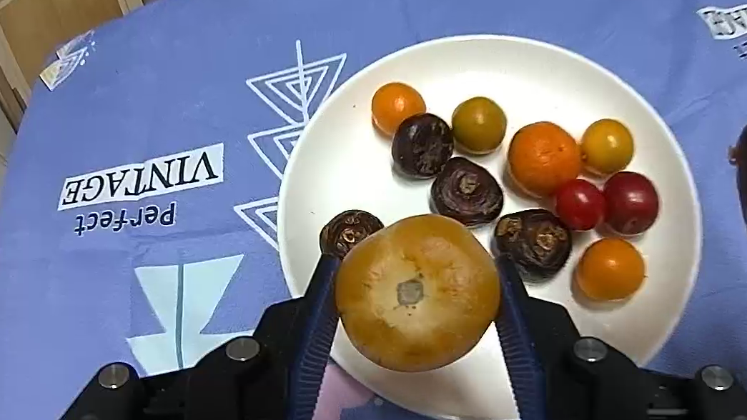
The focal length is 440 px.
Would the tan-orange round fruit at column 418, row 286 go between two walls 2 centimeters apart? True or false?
False
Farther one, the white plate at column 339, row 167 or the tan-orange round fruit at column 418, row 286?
Of the white plate at column 339, row 167 and the tan-orange round fruit at column 418, row 286, the one with the larger depth is the white plate.
